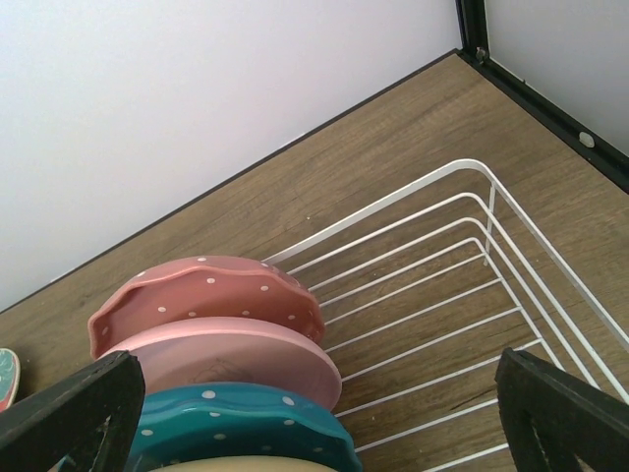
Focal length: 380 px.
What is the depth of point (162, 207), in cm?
70.6
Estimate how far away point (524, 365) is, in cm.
8.2
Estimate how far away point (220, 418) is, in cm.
21.0
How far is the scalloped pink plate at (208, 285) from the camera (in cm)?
27.6
